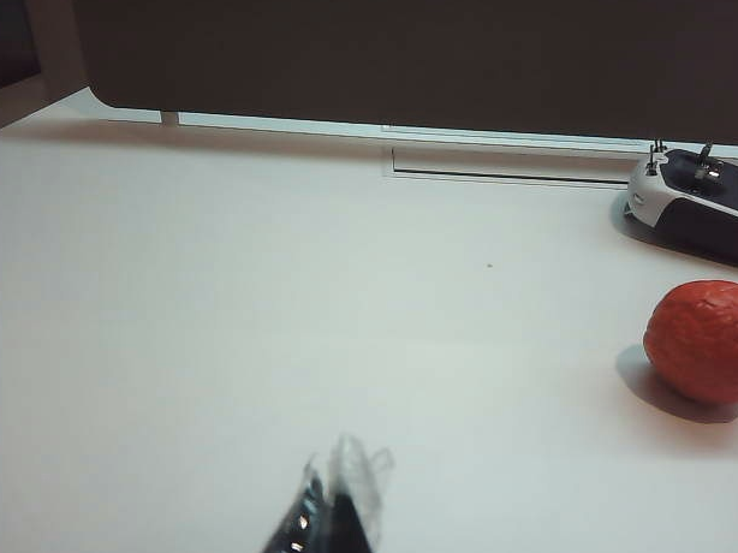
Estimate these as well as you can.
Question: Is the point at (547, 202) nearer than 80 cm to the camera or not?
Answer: Yes.

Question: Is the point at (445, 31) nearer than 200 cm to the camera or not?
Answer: Yes.

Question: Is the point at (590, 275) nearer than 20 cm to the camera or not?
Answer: No.

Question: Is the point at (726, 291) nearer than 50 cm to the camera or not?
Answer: Yes.

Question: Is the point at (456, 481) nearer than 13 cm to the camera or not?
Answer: No.

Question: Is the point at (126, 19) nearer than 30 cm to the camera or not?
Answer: No.

